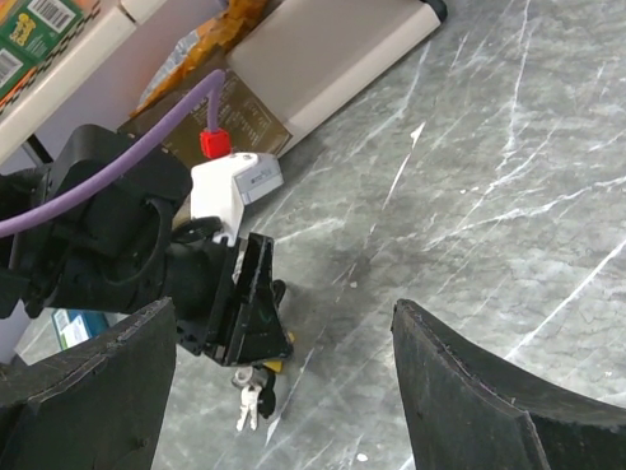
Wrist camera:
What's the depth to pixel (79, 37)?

456 mm

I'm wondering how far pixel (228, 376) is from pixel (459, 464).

409 mm

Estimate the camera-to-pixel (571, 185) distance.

376 mm

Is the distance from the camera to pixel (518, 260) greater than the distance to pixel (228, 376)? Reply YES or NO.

NO

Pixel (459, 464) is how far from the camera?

85 mm

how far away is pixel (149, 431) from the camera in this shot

119 mm

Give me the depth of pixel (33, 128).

465 mm

